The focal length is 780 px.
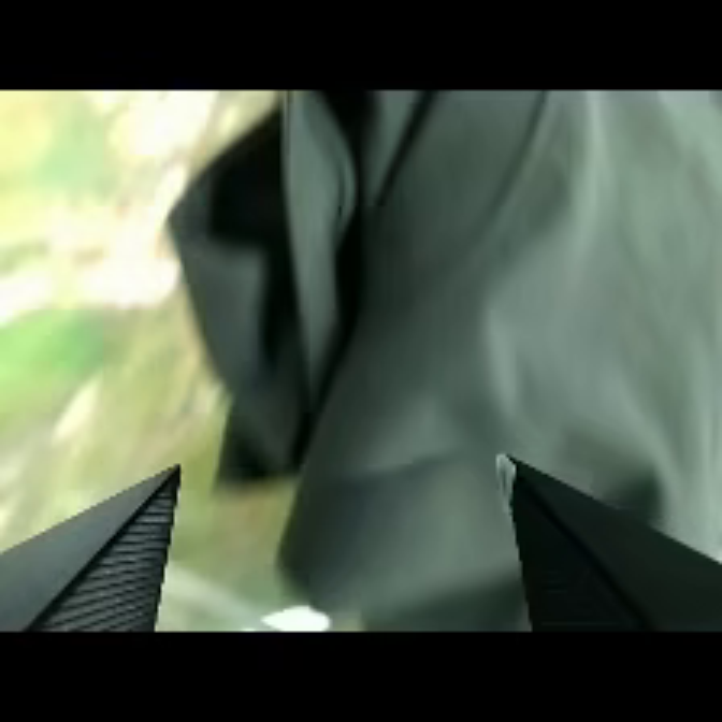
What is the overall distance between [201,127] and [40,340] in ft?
0.232

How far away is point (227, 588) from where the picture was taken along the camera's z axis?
0.836ft

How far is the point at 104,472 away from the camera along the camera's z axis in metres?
0.216

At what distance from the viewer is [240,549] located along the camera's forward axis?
0.830 feet

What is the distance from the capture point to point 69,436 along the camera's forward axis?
207mm

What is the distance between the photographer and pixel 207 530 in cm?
24.3

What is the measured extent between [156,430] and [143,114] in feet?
0.283

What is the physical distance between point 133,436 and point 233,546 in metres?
0.056

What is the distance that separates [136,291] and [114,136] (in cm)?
4.0

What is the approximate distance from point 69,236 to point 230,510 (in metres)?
0.100

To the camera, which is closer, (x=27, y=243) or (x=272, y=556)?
(x=27, y=243)

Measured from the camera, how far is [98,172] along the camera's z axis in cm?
19.5

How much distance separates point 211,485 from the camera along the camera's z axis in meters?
0.239

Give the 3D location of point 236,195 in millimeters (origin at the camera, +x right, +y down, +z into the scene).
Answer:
(-28, -50, 218)

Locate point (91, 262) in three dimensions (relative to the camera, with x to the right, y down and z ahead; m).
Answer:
(-0.063, -0.029, 0.200)

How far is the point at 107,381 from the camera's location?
8.24 inches

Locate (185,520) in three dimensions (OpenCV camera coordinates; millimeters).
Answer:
(-46, 45, 237)

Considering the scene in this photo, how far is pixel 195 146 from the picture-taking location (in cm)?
20.8

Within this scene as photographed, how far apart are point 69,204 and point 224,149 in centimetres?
4.6
